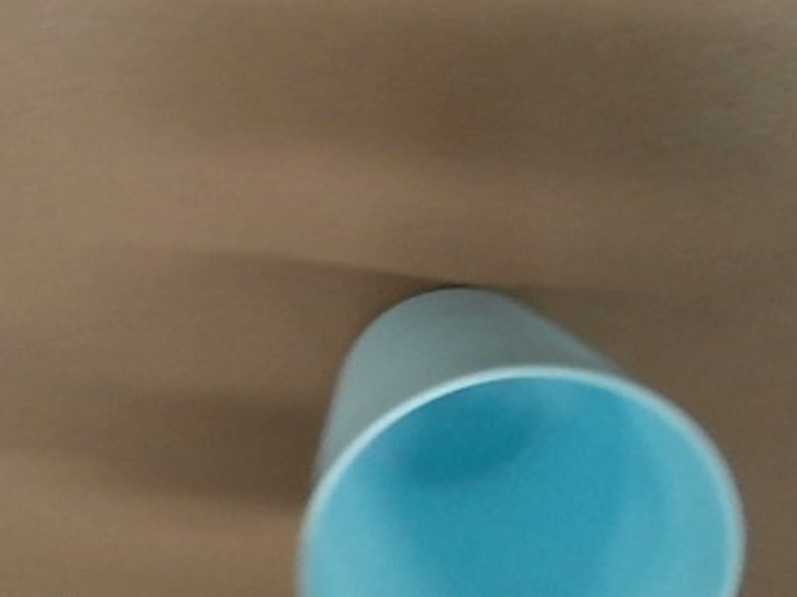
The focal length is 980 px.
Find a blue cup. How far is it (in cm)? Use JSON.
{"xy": [525, 515], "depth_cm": 23.6}
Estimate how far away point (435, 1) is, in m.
0.22
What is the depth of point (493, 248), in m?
0.23
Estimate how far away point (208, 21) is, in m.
0.22
